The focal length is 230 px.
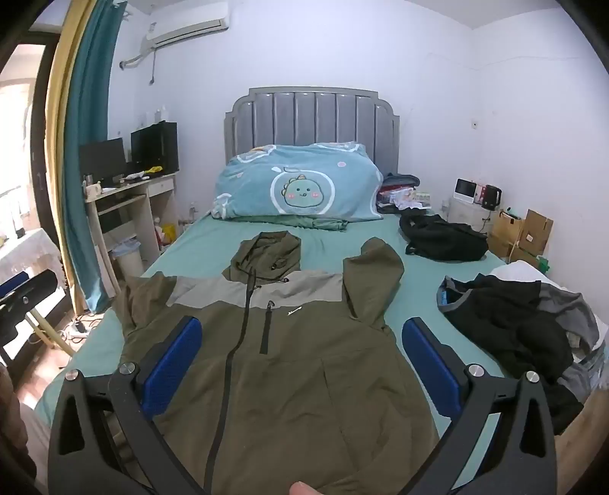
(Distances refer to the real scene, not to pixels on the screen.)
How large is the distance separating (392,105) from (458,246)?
4.912 ft

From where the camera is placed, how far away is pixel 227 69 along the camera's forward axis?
4.644 ft

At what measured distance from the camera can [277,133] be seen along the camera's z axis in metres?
1.675

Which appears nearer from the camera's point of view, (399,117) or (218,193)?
(218,193)

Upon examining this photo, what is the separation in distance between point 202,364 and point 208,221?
3.096 feet

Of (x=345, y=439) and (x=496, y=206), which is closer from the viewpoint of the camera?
(x=345, y=439)

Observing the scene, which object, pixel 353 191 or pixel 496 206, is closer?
pixel 353 191

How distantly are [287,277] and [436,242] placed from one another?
56.0cm

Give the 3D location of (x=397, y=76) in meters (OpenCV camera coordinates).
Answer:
(0.786, -1.487, 1.468)

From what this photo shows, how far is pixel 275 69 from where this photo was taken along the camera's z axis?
4.762 feet

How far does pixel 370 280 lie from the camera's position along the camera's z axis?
1.871 feet

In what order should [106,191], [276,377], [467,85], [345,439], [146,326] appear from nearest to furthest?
[345,439] < [276,377] < [146,326] < [106,191] < [467,85]

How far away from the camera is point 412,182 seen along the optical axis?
1478 mm

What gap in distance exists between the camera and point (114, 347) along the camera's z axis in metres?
0.378

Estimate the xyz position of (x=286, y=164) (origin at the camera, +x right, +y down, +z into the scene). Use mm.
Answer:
(-101, -479, 1224)

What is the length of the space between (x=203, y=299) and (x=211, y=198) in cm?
159.8

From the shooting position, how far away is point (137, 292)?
48.6cm

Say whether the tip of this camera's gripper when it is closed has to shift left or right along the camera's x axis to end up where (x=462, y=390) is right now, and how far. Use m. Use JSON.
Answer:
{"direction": "right", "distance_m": 0.051}

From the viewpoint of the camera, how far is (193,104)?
1.523 meters

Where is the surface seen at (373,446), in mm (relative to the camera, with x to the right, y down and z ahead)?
(97, 273, 235)

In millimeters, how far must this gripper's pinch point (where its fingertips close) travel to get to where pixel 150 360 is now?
86

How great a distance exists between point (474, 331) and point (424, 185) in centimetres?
185.2

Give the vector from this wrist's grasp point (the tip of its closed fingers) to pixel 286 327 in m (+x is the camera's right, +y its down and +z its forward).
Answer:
(-0.038, 0.122, 0.347)

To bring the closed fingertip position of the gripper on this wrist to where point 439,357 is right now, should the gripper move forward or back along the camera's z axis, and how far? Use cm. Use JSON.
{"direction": "back", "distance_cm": 5.6}

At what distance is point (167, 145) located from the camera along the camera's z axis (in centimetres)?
145.2

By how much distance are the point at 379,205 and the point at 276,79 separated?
1292mm

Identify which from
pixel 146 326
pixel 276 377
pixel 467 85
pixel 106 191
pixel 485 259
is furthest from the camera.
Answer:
pixel 467 85
